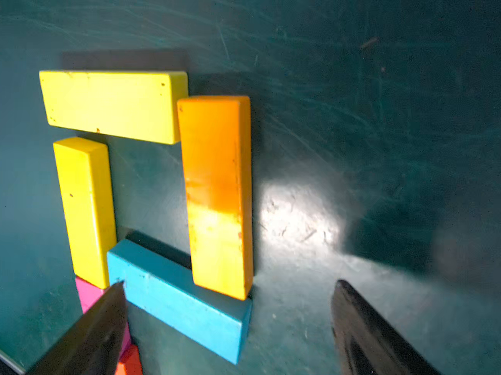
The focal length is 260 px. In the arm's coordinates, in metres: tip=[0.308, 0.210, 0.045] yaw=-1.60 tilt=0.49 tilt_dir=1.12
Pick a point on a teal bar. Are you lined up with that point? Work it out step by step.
Teal bar: at (177, 305)
Where the gripper would land: (251, 259)
Offset right in the picture: about -0.040 m
Offset up in the picture: about -0.036 m
Picture right, in the arm's axes = (cos(yaw), sin(yaw)) = (cos(-1.60), sin(-1.60)) = (-0.029, -1.000)
Picture up, in the arm's axes = (-sin(yaw), cos(yaw)) = (1.000, -0.029)
Move = offset right * picture right + offset up * picture up = -0.040 * (-0.029, -1.000) + (-0.036) * (1.000, -0.029) = (-0.035, 0.041) m
Target = tip + move = (0.308, 0.210) + (-0.035, 0.041) = (0.273, 0.251) m
Length of the move = sqrt((-0.035)^2 + 0.041^2) = 0.054 m
Lined up (within 0.02 m)? 0.054 >= 0.02, so no
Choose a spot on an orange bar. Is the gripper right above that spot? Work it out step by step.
Orange bar: at (217, 193)
Where the gripper would land: (251, 259)
Offset right in the picture: about -0.015 m
Offset up in the picture: about 0.031 m
Picture right, in the arm's axes = (cos(yaw), sin(yaw)) = (cos(-1.60), sin(-1.60)) = (-0.029, -1.000)
Picture up, in the arm's axes = (-sin(yaw), cos(yaw)) = (1.000, -0.029)
Move = offset right * picture right + offset up * picture up = -0.015 * (-0.029, -1.000) + 0.031 * (1.000, -0.029) = (0.031, 0.014) m
Target = tip + move = (0.308, 0.210) + (0.031, 0.014) = (0.339, 0.224) m
Length of the move = sqrt(0.031^2 + 0.014^2) = 0.034 m
Lined up (within 0.02 m)? 0.034 >= 0.02, so no
